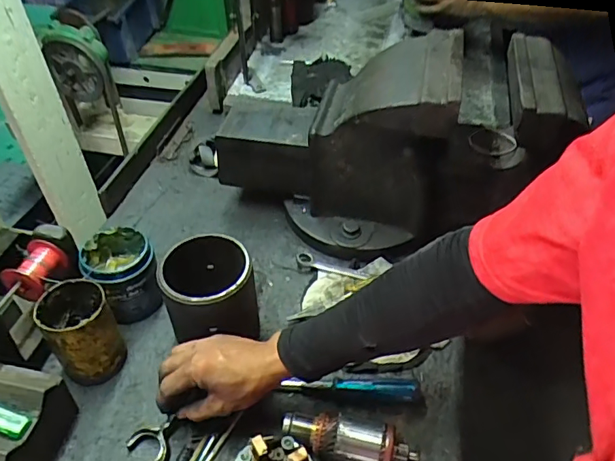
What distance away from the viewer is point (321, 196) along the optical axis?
0.763 metres

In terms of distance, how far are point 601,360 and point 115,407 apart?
51.9 centimetres

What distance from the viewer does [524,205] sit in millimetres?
380

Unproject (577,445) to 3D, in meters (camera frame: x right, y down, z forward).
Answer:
(0.817, 0.648, 1.523)

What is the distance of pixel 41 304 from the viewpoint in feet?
1.911

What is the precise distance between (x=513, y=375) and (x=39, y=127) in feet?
4.270

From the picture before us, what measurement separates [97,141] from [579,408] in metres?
1.542

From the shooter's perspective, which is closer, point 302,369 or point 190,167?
point 302,369

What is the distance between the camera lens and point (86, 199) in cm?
101.3

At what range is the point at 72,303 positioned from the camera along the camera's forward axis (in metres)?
0.628

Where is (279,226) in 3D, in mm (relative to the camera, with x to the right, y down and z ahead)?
(-46, -6, 841)

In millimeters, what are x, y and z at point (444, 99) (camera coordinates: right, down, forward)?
(158, -151, 581)

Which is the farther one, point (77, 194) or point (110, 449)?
point (77, 194)

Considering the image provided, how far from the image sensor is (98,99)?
1.129 metres

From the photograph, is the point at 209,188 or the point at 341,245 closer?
the point at 341,245

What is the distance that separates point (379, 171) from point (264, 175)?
0.648ft

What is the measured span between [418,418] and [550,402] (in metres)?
1.082

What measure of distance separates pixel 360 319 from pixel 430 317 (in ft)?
0.234

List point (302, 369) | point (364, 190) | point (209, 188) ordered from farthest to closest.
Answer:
point (209, 188) → point (364, 190) → point (302, 369)

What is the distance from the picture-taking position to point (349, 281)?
0.729 m

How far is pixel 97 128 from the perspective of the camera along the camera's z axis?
1.175m

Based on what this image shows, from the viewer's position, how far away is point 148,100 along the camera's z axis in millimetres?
1534

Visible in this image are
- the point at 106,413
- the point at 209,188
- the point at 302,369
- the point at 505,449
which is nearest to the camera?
the point at 302,369
